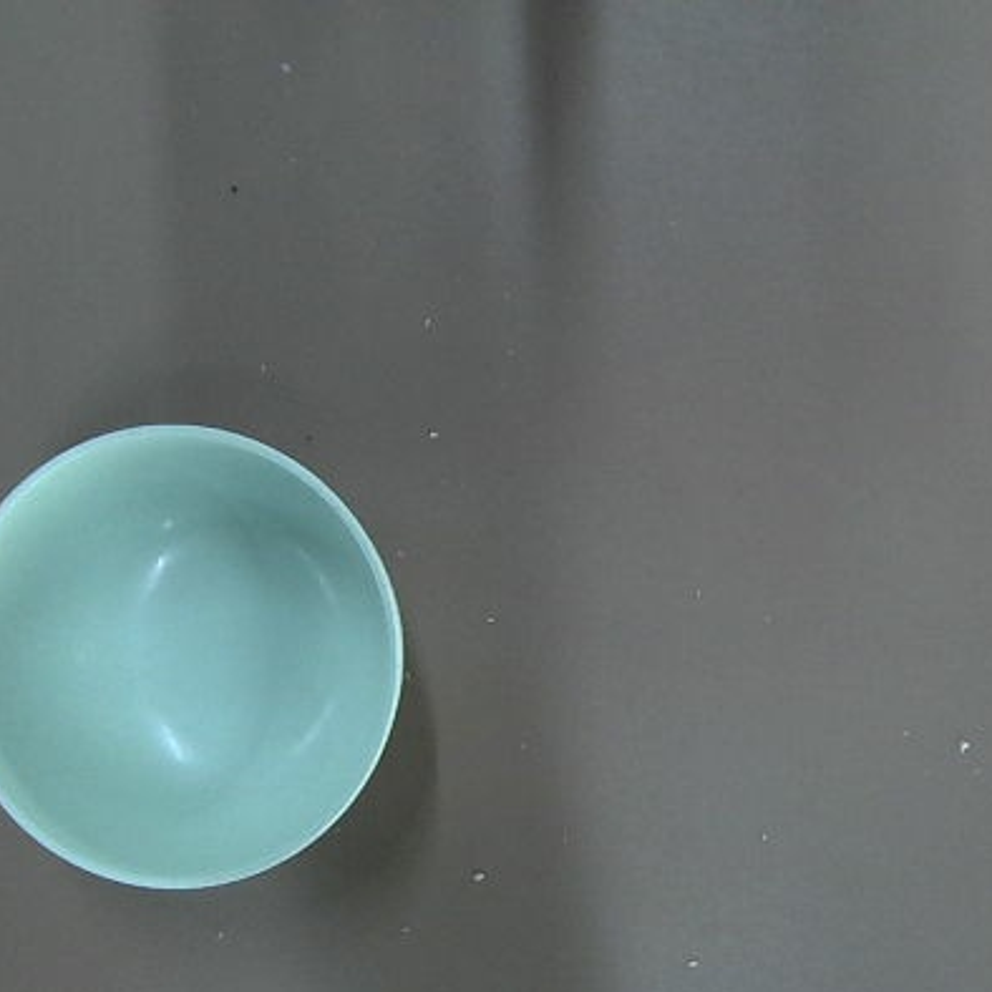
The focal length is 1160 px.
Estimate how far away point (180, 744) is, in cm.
38.6
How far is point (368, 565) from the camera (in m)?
0.338
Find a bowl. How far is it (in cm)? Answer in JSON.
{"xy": [177, 635], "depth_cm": 38.7}
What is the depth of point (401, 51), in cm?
38.3
